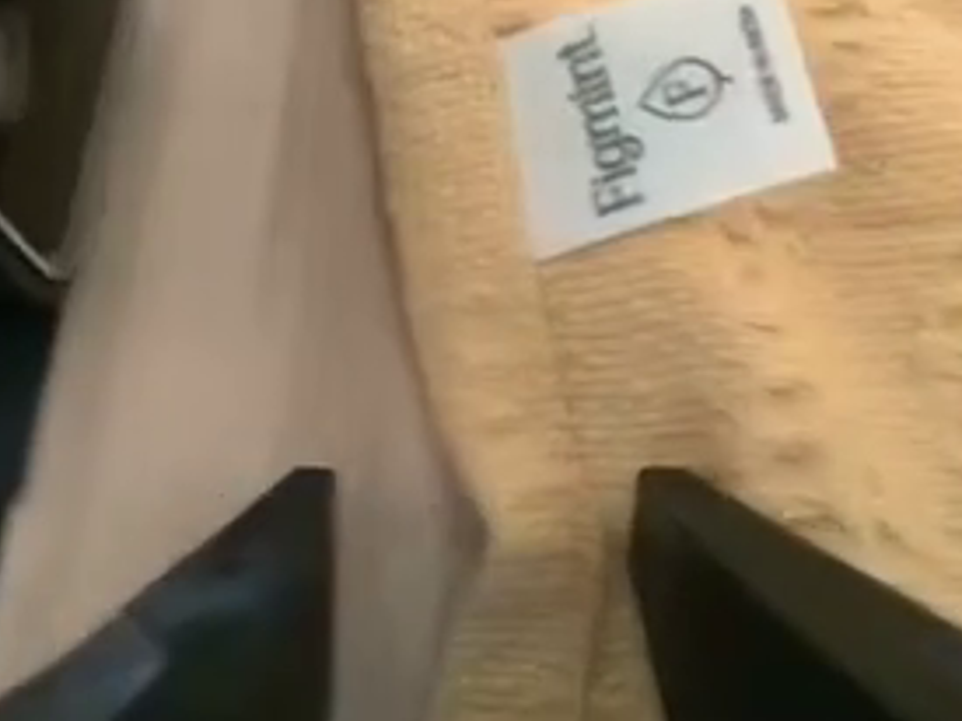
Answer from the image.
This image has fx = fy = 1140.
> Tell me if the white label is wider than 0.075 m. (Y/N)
N
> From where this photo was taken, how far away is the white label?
around 0.121 m
